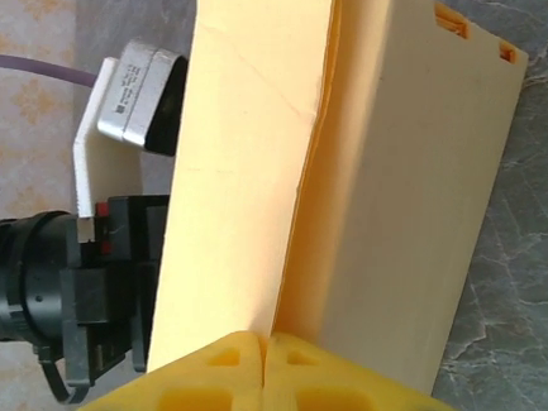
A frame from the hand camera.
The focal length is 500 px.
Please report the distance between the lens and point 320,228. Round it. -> 10 cm
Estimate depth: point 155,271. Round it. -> 19 cm
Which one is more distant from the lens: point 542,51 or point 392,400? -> point 542,51
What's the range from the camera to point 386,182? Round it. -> 10 cm
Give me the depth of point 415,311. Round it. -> 14 cm
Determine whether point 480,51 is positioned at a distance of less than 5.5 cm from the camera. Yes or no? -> no
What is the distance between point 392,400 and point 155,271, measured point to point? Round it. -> 13 cm
